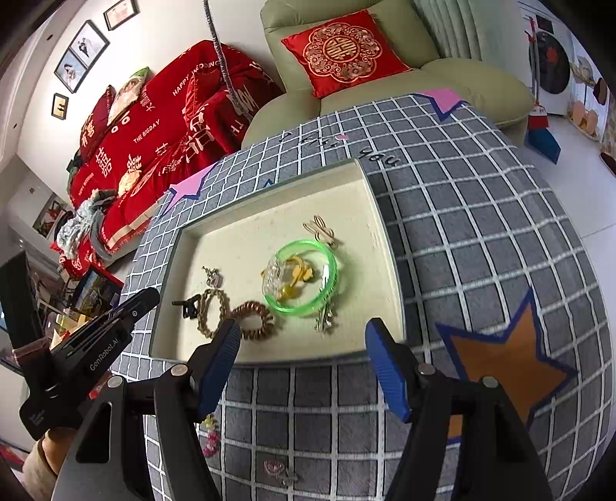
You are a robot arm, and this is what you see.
Input: Which one is more in the foreground, the surface at column 350, row 210 or the surface at column 431, row 79?
Output: The surface at column 350, row 210.
Input: Using depth, how far is the surface at column 284, row 202 from the surface at column 431, row 79?
Output: 73.5 centimetres.
Input: Give me the depth of the surface at column 476, row 236.
Output: 18.4 centimetres.
Input: How much distance separates the camera from the surface at column 284, row 202?
Output: 31.1 centimetres.
